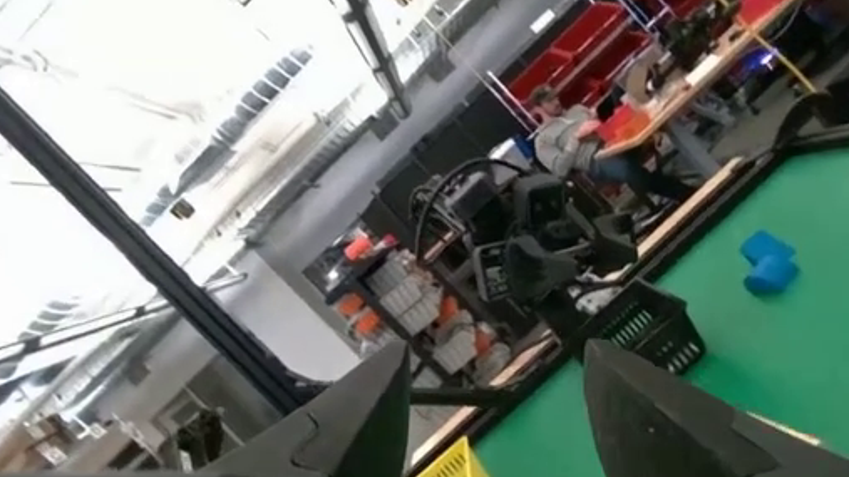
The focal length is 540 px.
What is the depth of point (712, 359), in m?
0.48
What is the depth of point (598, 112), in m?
3.20
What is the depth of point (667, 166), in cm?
321.2
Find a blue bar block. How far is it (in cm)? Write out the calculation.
Position in the image: (772, 275)
Edges: (754, 292), (787, 259)
Size in pixels = √((787 - 754)² + (292 - 259)²) = 47 px
Physical size ≈ 4.0 cm
Distance from the camera = focal length × physical size / size in pixels = 540 × 4.0 / 47 = 46.0 cm
